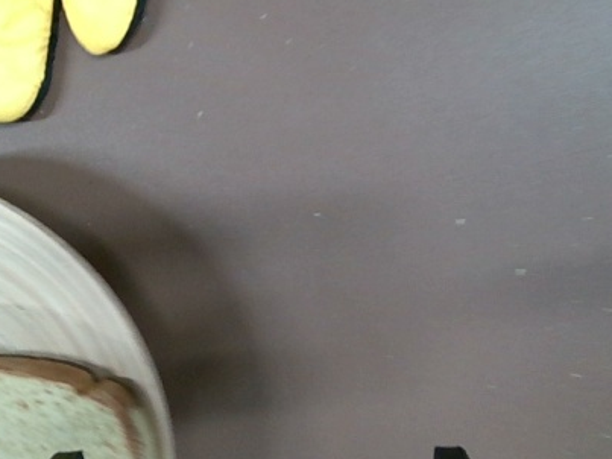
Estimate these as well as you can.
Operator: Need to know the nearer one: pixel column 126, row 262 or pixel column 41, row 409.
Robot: pixel column 41, row 409
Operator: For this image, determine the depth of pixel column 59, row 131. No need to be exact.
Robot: 0.34 m
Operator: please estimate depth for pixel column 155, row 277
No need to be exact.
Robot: 0.34 m
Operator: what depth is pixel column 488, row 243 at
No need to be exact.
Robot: 0.31 m
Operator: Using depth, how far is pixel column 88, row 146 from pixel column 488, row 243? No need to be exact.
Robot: 0.23 m
